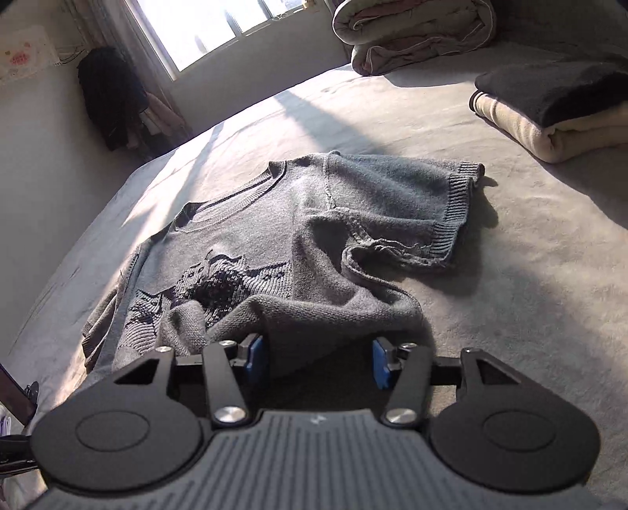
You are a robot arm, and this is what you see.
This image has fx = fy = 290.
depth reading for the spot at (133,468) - 35 millimeters.
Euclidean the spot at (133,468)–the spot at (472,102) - 432 millimeters.
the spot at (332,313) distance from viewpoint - 131 millimeters.
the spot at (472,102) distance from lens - 301 millimeters.
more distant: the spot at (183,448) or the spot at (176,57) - The spot at (176,57).
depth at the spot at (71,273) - 716 millimeters.
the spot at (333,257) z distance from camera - 207 millimeters.
